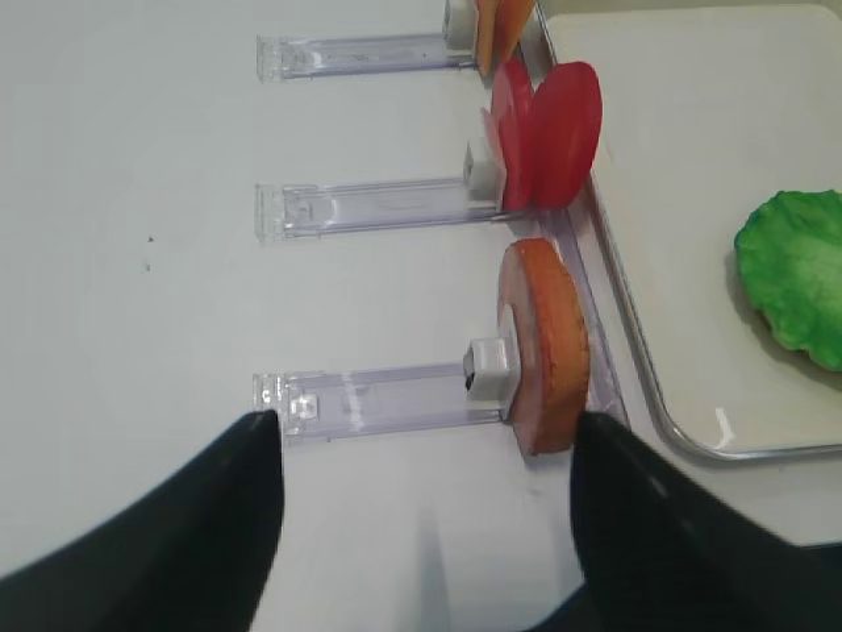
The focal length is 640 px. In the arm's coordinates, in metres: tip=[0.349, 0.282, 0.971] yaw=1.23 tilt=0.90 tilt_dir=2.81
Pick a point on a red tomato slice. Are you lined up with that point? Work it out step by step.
Red tomato slice: at (513, 86)
Where the gripper would land if it went straight down: (429, 571)
Gap right in the image ≈ 0.048 m
Gap up in the image ≈ 0.225 m
Image right, in the arm's axes = (cos(yaw), sin(yaw)) = (cos(1.23), sin(1.23)) = (0.334, 0.942)
Image up, in the arm's axes = (-sin(yaw), cos(yaw)) = (-0.942, 0.334)
Move = gap right × image right + gap up × image up = 0.048 × (0.334, 0.942) + 0.225 × (-0.942, 0.334) = (-0.196, 0.120) m
New position = tip + move = (0.349, 0.282) + (-0.196, 0.120) = (0.153, 0.402) m
Distance to move = √((-0.196)² + 0.120²) = 0.230 m
Lined up (within 0.02 m)? 0.230 ≥ 0.02, so no
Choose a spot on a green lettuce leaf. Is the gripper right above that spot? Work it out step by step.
Green lettuce leaf: at (787, 244)
Where the gripper would land if it went straight down: (429, 571)
Gap right in the image ≈ 0.201 m
Gap up in the image ≈ 0.165 m
Image right, in the arm's axes = (cos(yaw), sin(yaw)) = (cos(1.23), sin(1.23)) = (0.334, 0.942)
Image up, in the arm's axes = (-sin(yaw), cos(yaw)) = (-0.942, 0.334)
Move = gap right × image right + gap up × image up = 0.201 × (0.334, 0.942) + 0.165 × (-0.942, 0.334) = (-0.088, 0.244) m
New position = tip + move = (0.349, 0.282) + (-0.088, 0.244) = (0.261, 0.526) m
Distance to move = √((-0.088)² + 0.244²) = 0.259 m
Lined up (within 0.02 m)? 0.259 ≥ 0.02, so no
